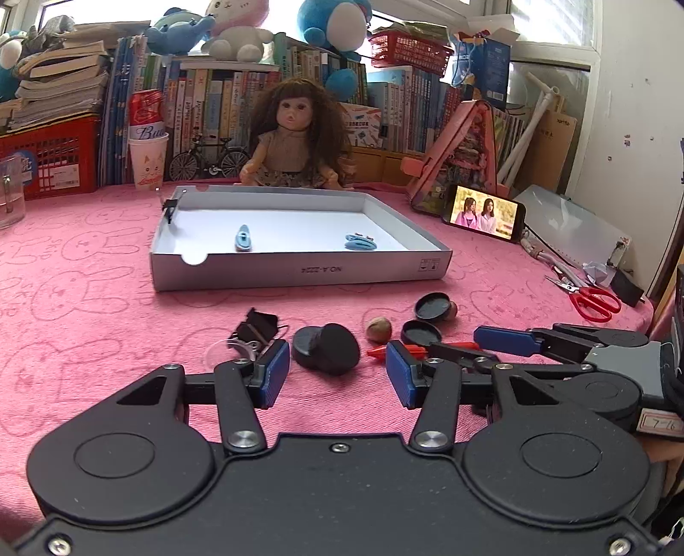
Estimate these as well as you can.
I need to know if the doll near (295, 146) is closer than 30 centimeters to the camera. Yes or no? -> no
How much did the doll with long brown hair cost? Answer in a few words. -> Can't tell from the photo.
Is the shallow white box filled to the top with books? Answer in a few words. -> No, it isn't.
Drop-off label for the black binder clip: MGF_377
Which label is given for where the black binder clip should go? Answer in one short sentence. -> The black binder clip should go to MGF_377.
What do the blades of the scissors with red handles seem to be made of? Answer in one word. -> Metal
